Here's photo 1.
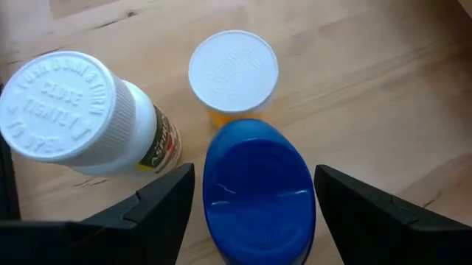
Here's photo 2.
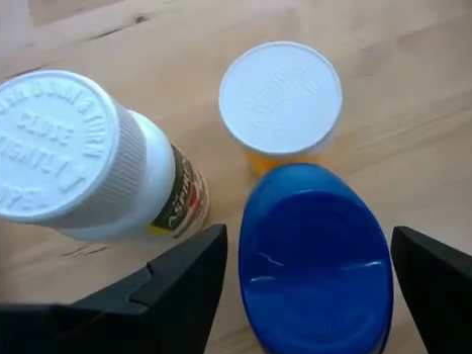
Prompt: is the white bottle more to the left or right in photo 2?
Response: left

